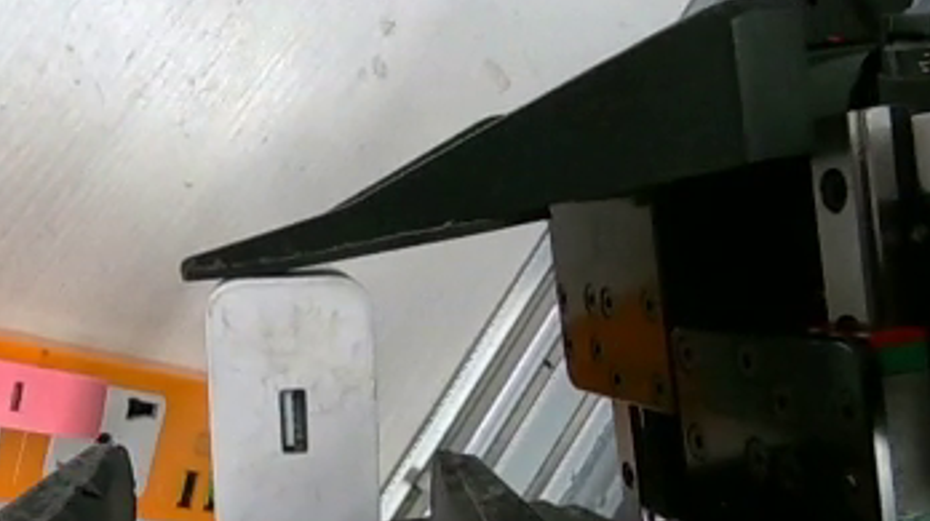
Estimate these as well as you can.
Operator: To lose sight of the orange power strip at (156,402) as quickly as possible by panning, which way should the camera go, left or right?
Robot: right
Operator: Would the right arm have the shorter reach to the orange power strip at (156,402), if arms stood at the photo's left and right edges?
Robot: no
Operator: Should a person facing the camera turn left to look at the white plug adapter at (292,380)?
Robot: no
